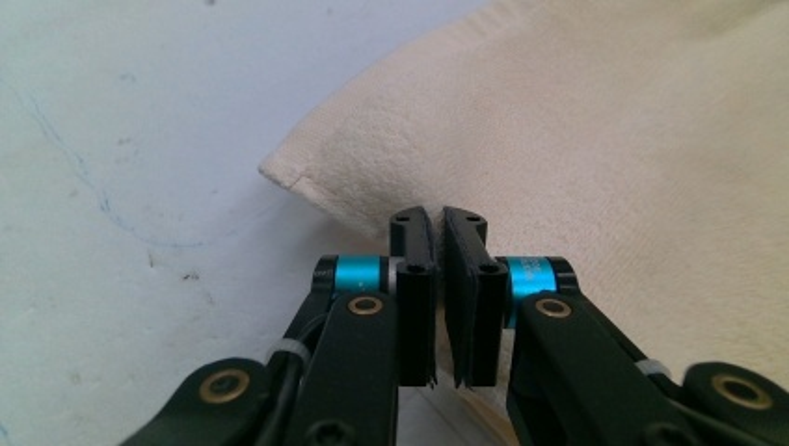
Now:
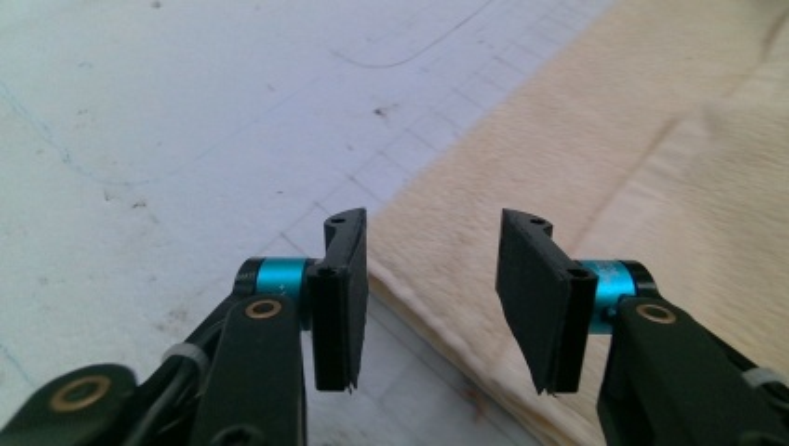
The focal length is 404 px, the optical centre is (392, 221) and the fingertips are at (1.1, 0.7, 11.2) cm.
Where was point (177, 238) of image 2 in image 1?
[237, 328]
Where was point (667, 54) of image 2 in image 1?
out of view
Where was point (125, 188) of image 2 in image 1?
[174, 251]
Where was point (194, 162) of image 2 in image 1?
[256, 220]
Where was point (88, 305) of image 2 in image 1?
[129, 417]
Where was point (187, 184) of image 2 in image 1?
[248, 251]
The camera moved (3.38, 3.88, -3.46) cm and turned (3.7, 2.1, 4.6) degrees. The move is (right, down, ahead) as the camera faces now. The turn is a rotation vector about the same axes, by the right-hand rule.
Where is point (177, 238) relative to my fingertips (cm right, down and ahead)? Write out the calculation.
In image 1: (237, 328)
Lens distortion: small
Corrected for the turn = (237, 328) rotated by (-3.7, -2.1, -4.6) degrees = (227, 371)
Disparity in y = 371 - 238 = 133 px
Pixels from centre = 371 - 221 = 150 px
Depth = (focal length × move down - pixels from centre × move ahead) / disparity = (404 × 3.88 - 150 × (-3.46)) / 133 = (1567.52 - (-519)) / 133 = 2086.52 / 133 = 15.7 cm
Right of the camera = (x - centre x) × depth / focal length = (177 - 392) × 15.7 / 404 = -8.4 cm
Down from the camera = (y - centre y) × depth / focal length = (238 - 221) × 15.7 / 404 = 0.7 cm
Offset = (right, down, depth) - fingertips = (-8.4, 0.7, 15.7) - (1.1, 0.7, 11.2) = (-9.5, 0.0, 4.5) cm
Between the fingers? no
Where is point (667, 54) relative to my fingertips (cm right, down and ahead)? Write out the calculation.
In image 1: out of view, so can't triangulate
Depth ≈ 23.6 cm
Right of the camera ≈ 16.2 cm
Down from the camera ≈ -9.9 cm
Offset = (right, down, depth) - fingertips = (16.2, -9.9, 23.6) - (1.1, 0.7, 11.2) = (15.1, -10.6, 12.4) cm
Between the fingers? no
